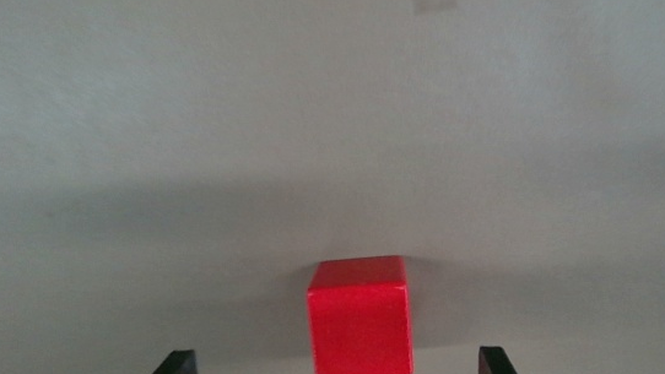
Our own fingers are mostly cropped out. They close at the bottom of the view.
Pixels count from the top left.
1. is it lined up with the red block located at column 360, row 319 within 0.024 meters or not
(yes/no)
yes
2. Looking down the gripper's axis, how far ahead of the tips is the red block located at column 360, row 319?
Around 0.064 meters to go.
